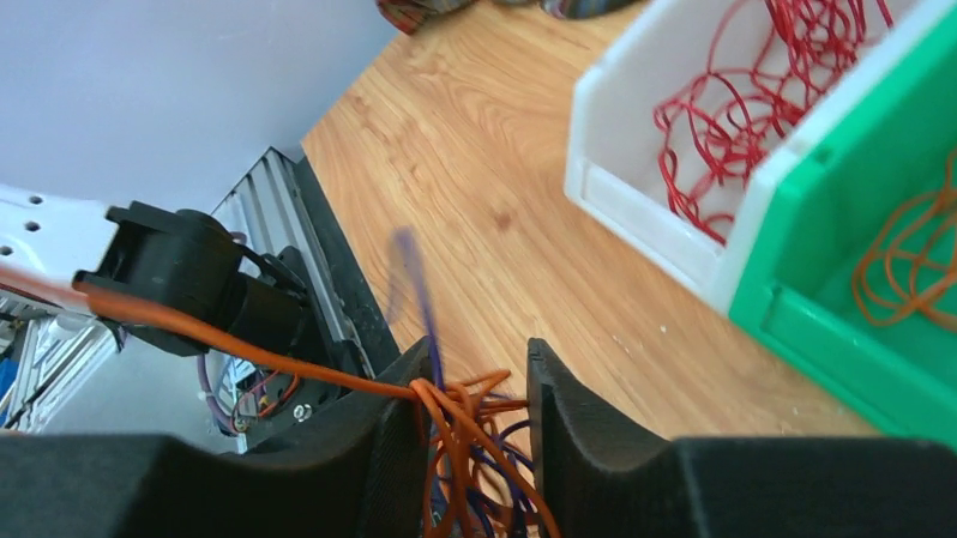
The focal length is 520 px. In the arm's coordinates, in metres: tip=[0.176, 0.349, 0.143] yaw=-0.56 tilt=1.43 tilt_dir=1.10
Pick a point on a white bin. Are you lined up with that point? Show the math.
White bin: pixel (651, 62)
Where the gripper would land if lowered vertically: (638, 447)
Error right in the picture ~ 0.054 m
Error up in the picture ~ 0.170 m
Picture right, in the arm's axes = (cos(yaw), sin(yaw)) = (cos(-0.56), sin(-0.56)) = (0.847, -0.531)
Picture up, in the arm's axes = (-sin(yaw), cos(yaw)) = (0.531, 0.847)
Move = error right * picture right + error up * picture up = 0.054 * (0.847, -0.531) + 0.170 * (0.531, 0.847) = (0.136, 0.115) m
Target = tip + move = (0.176, 0.349) + (0.136, 0.115) = (0.312, 0.464) m
Distance to move = sqrt(0.136**2 + 0.115**2) = 0.178 m
Lined up (within 0.02 m)? 0.178 >= 0.02, so no
